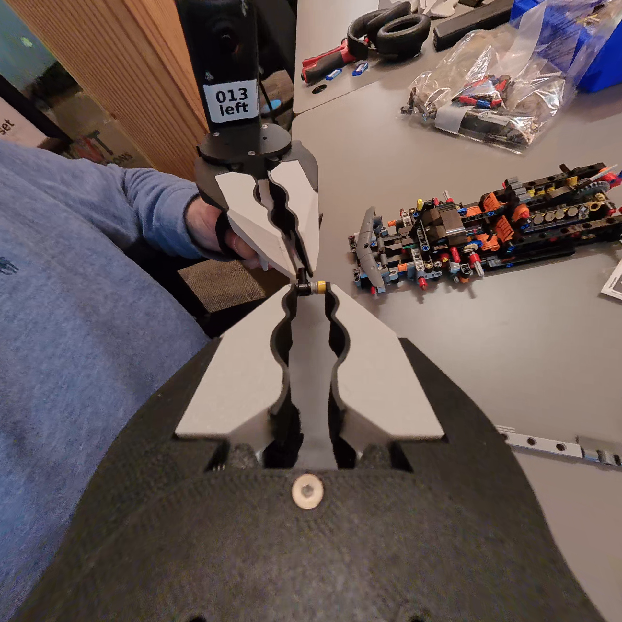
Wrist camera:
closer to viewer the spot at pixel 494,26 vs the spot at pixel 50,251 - The spot at pixel 50,251
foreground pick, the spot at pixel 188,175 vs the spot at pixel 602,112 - The spot at pixel 602,112
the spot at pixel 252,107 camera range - 21.0 centimetres
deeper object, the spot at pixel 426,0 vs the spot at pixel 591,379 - The spot at pixel 426,0
